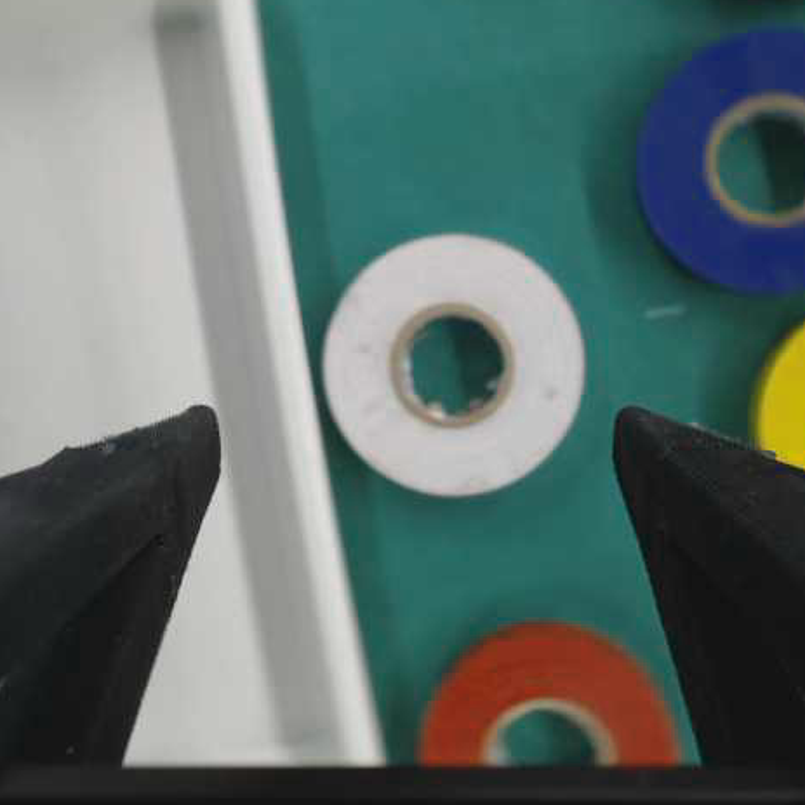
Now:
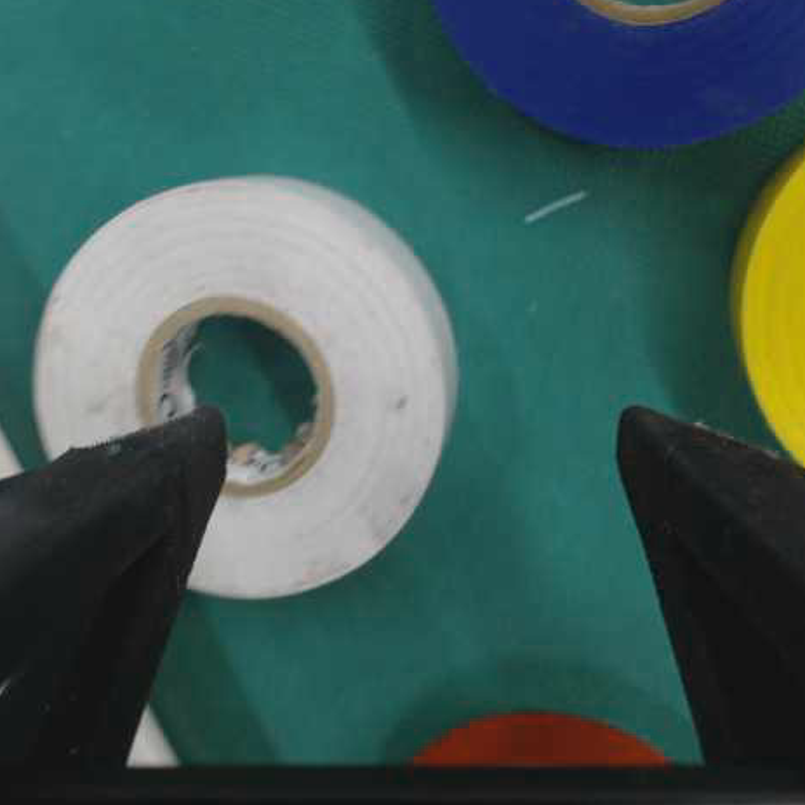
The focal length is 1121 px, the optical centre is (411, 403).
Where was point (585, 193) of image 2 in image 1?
[683, 308]
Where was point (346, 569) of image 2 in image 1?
[488, 487]
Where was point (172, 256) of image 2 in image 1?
[442, 273]
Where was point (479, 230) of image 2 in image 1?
[616, 312]
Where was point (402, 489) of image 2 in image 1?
[537, 446]
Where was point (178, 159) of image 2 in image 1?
[448, 222]
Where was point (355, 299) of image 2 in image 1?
[543, 327]
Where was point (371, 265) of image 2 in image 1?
[558, 310]
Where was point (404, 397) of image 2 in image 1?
[554, 391]
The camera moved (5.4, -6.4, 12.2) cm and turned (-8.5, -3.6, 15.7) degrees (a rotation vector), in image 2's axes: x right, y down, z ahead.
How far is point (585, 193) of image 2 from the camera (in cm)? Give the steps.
Same point in image 1: (683, 308)
Lens distortion: small
Corrected for the turn = (683, 308) rotated by (8.5, 3.6, -15.7) degrees = (706, 52)
Shift in y = 52 − 193 = -141 px
Pixels from centre = 52 − 403 = -351 px
Depth = (focal length × move down − pixels from centre × move ahead) ÷ shift = (1121 × (-6.4) − (-351) × 12.2) ÷ (-141) = (-7174.4 − (-4282.2)) ÷ (-141) = -2892.2 ÷ (-141) = 20.5 cm
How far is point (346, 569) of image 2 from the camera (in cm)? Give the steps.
Same point in image 1: (488, 487)
Lens distortion: small
Corrected for the turn = (488, 487) rotated by (8.5, 3.6, -15.7) degrees = (556, 289)
Shift in y = 289 − 569 = -280 px
Pixels from centre = 289 − 403 = -114 px
Depth = (focal length × move down − pixels from centre × move ahead) ÷ shift = (1121 × (-6.4) − (-114) × 12.2) ÷ (-280) = (-7174.4 − (-1390.8)) ÷ (-280) = -5783.6 ÷ (-280) = 20.7 cm
